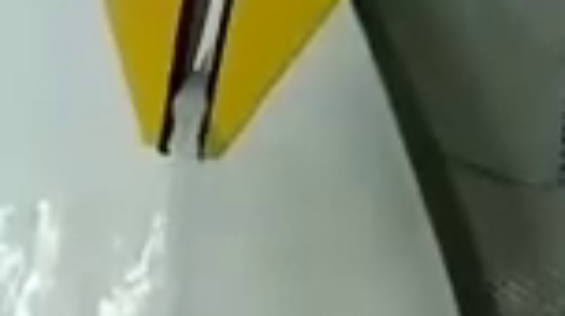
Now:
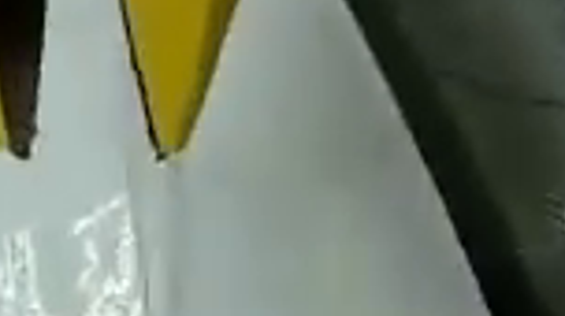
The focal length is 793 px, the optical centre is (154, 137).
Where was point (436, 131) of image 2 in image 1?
[441, 187]
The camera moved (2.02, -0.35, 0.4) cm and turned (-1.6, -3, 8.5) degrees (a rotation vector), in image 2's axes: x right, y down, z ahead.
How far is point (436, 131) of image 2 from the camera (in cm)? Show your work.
Match in image 1: (441, 187)
Lens distortion: too large to triangulate
Estimated depth ≈ 25.6 cm
